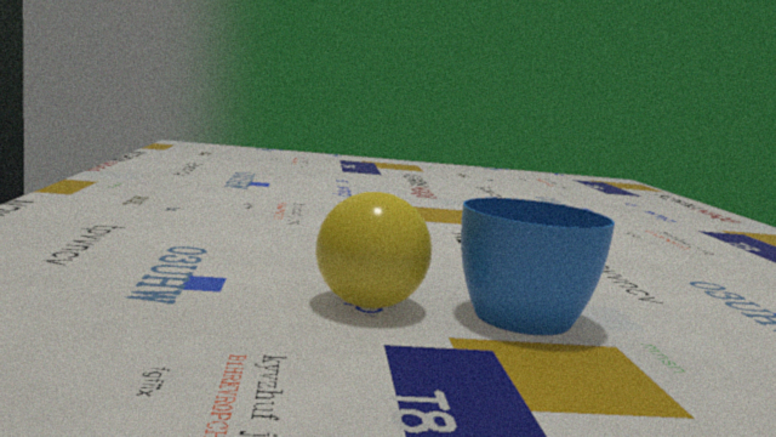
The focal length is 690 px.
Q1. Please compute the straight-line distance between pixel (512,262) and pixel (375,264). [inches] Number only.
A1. 3

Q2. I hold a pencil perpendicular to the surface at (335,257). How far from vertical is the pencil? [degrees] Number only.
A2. 90

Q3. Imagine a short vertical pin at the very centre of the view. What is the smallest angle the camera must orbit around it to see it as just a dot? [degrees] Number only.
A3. 79

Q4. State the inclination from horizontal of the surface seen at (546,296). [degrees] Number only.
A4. 74

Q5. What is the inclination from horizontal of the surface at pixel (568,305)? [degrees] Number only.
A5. 72

